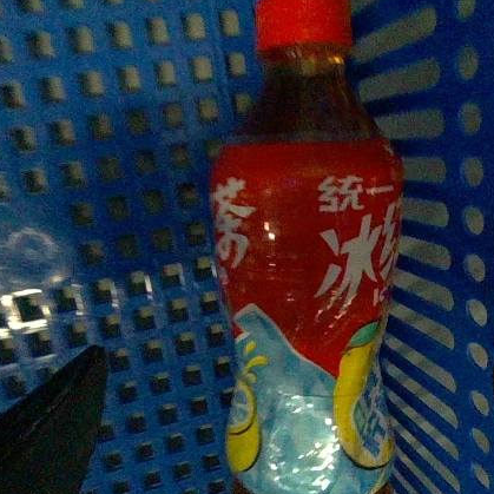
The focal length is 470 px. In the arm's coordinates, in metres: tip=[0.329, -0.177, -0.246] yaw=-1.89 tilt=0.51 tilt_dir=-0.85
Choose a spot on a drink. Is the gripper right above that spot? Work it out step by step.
Drink: pixel (307, 265)
Where the gripper would land: (238, 314)
Error right in the image ~ 0.016 m
Error up in the image ~ 0.017 m
Image right, in the arm's axes = (cos(yaw), sin(yaw)) = (cos(-1.89), sin(-1.89)) = (-0.314, -0.949)
Image up, in the arm's axes = (-sin(yaw), cos(yaw)) = (0.949, -0.314)
Move = error right * image right + error up * image up = 0.016 * (-0.314, -0.949) + 0.017 * (0.949, -0.314) = (0.011, -0.021) m
Goal = tip + move = (0.329, -0.177) + (0.011, -0.021) = (0.340, -0.198) m
Distance to move = sqrt(0.011**2 + (-0.021)**2) = 0.024 m
Lined up (within 0.02 m)? 0.024 >= 0.02, so no
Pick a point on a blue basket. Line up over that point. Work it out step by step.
Blue basket: pixel (20, 206)
Where the gripper would land: (238, 314)
Error right in the image ~ -0.070 m
Error up in the image ~ 0.033 m
Image right, in the arm's axes = (cos(yaw), sin(yaw)) = (cos(-1.89), sin(-1.89)) = (-0.314, -0.949)
Image up, in the arm's axes = (-sin(yaw), cos(yaw)) = (0.949, -0.314)
Move = error right * image right + error up * image up = -0.070 * (-0.314, -0.949) + 0.033 * (0.949, -0.314) = (0.053, 0.056) m
Goal = tip + move = (0.329, -0.177) + (0.053, 0.056) = (0.382, -0.121) m
Distance to move = sqrt(0.053**2 + 0.056**2) = 0.077 m
Lined up to begin with (within 0.02 m)? 0.077 >= 0.02, so no
